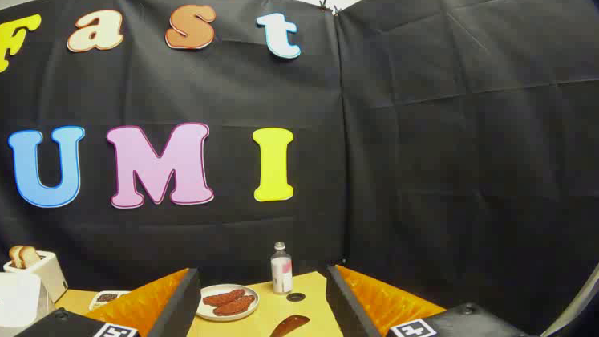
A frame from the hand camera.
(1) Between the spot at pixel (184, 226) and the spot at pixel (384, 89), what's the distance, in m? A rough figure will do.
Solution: About 1.03 m.
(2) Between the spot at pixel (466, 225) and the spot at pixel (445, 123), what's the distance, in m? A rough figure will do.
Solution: About 0.41 m.
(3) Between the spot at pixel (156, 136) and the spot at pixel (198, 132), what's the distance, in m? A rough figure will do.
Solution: About 0.15 m.
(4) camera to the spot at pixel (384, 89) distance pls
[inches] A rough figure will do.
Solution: It's about 42 in away.
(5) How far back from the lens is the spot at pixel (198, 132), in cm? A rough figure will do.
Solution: The camera is 85 cm from the spot at pixel (198, 132).
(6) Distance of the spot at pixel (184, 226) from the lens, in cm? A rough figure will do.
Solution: I'd say 81 cm.
